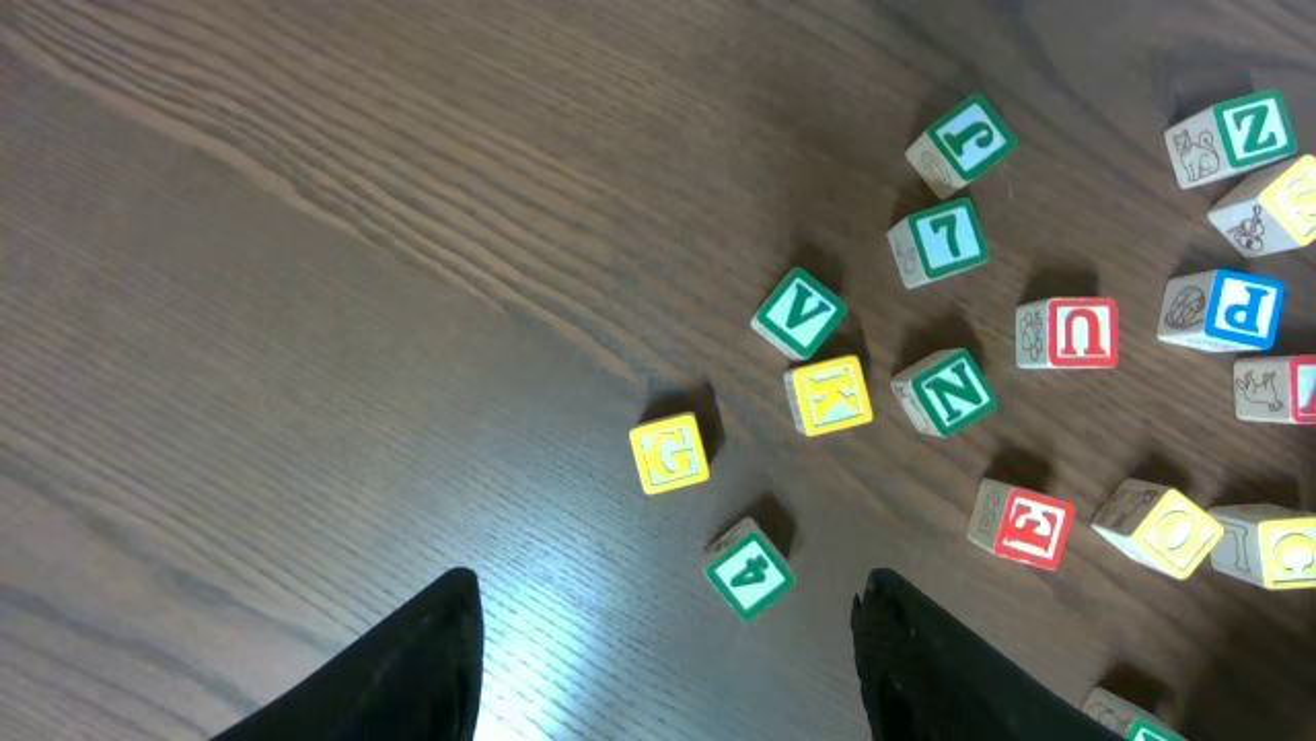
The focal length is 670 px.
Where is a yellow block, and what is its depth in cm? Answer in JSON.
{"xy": [1177, 536], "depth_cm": 28.6}
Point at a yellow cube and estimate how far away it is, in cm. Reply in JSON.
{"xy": [665, 441], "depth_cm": 29.5}
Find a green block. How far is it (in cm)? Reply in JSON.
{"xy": [802, 311], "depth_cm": 29.4}
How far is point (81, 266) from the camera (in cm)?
34.0
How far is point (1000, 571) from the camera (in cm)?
31.8
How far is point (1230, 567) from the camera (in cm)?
30.1
